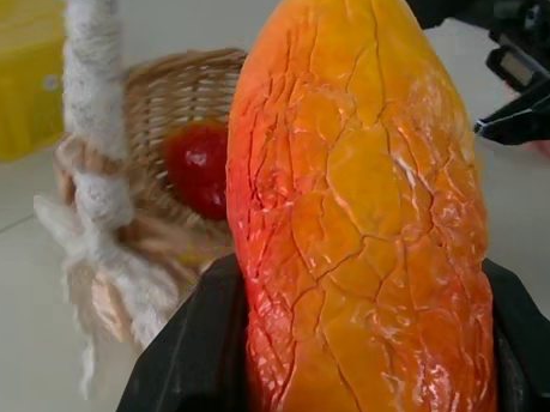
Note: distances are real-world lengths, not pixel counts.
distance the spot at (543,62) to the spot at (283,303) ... 198 millimeters
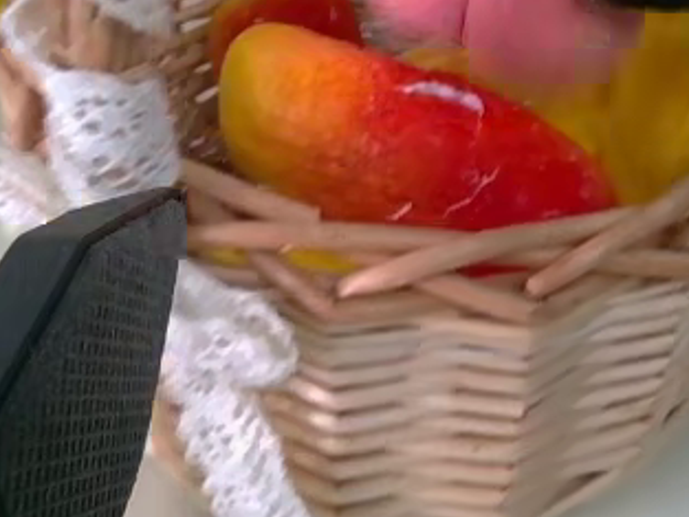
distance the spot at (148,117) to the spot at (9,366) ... 80 millimeters
